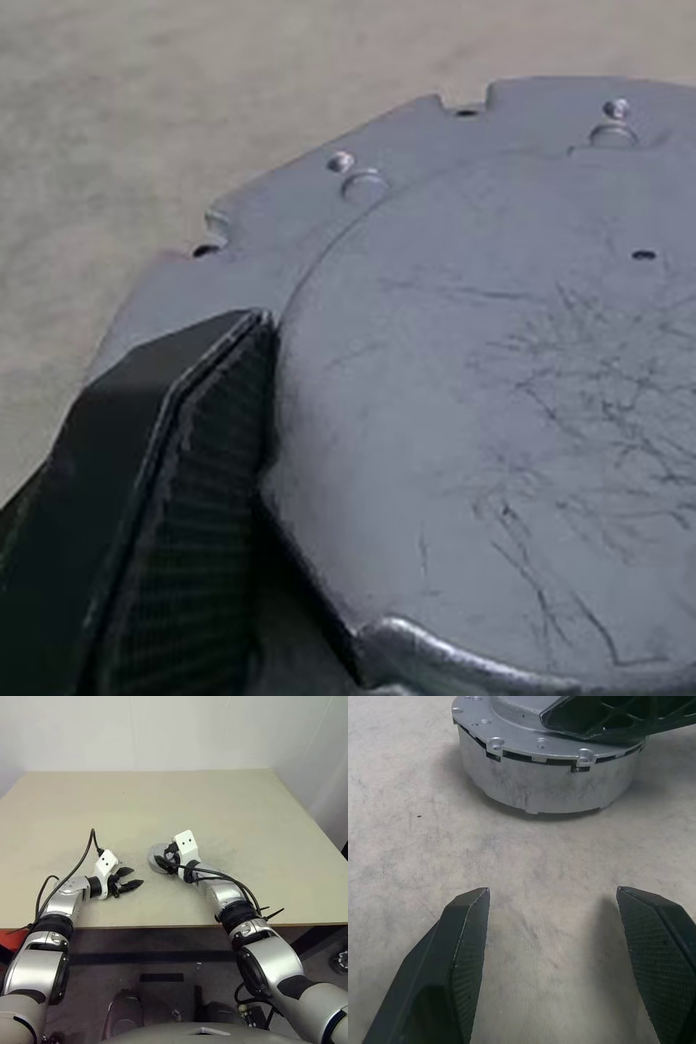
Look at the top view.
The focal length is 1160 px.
- Where along the depth axis is the spot at (33,224), counting from the camera? A rough figure will do.
- 17 cm.
- Estimate the distance between the camera and the lid at (598,393). A rough figure will do.
- 10 cm.
- Give me the range from the camera to the spot at (279,384). A rough figure will do.
- 10 cm.
- Tell me: the spot at (474,428) or the spot at (431,21), which is nearer the camera?
- The spot at (474,428).
- What's the depth of the spot at (317,71) in this frame? A rough figure will do.
- 19 cm.
- Say the depth of the spot at (399,530). A rough figure will do.
- 9 cm.
- How much distance separates the camera from the spot at (533,323)? A rough figure will do.
- 10 cm.
